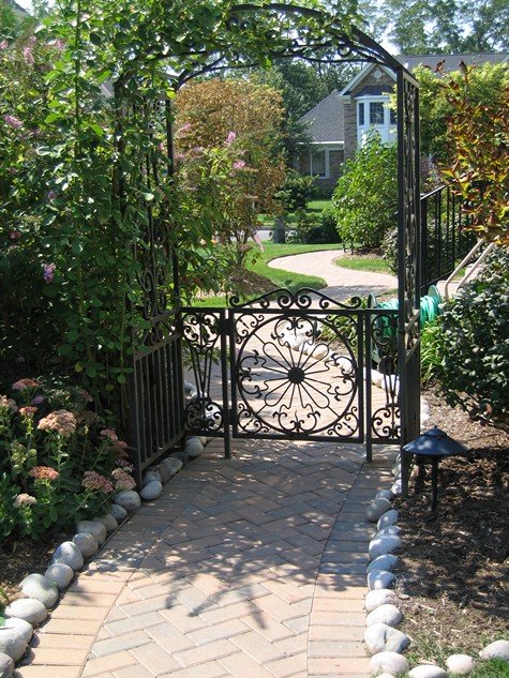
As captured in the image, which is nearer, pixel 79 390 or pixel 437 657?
pixel 437 657

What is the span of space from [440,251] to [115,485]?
7.17 meters

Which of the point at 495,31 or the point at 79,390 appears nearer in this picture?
the point at 79,390

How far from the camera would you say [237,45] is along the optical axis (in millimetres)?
5098

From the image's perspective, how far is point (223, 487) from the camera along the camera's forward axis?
5.34 meters

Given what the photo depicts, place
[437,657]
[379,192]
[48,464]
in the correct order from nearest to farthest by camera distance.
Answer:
[437,657]
[48,464]
[379,192]

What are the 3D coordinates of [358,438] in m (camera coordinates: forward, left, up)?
(5.79, -0.67, -0.64)

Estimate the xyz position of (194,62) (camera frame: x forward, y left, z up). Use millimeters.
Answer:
(5617, 372, 1715)

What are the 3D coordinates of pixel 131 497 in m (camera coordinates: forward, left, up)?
(4.96, 0.68, -0.87)

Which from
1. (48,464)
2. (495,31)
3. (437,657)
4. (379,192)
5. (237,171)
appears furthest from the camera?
(495,31)

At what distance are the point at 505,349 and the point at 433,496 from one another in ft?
3.16

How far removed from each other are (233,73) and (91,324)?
14907mm

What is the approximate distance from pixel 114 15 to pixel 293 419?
10.3 feet

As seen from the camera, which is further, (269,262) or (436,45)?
(436,45)

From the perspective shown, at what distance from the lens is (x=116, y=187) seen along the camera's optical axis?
4930 mm

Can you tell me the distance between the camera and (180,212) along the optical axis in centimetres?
555

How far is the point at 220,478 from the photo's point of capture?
5500 millimetres

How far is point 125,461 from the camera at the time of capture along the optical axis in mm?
5125

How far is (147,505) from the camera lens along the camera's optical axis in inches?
200

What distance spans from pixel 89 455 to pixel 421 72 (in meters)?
16.9

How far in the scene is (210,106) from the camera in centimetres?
1368

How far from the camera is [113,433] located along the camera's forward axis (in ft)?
15.6

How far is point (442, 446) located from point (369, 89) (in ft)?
121
